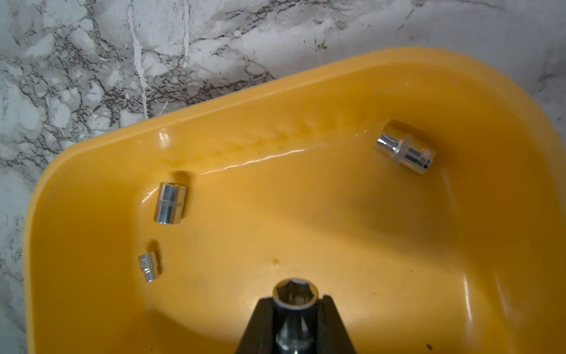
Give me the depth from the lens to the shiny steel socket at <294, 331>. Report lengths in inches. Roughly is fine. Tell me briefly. 3 in, roughly.
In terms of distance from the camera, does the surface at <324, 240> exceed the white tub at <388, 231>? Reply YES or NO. No white tub in view, so I can't say.
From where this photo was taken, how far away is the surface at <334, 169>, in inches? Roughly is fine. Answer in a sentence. Its depth is about 6 in.
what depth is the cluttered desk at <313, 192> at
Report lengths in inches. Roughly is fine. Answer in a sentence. No cluttered desk in view, so I can't say.
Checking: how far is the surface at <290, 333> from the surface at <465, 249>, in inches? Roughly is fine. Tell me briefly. approx 4 in
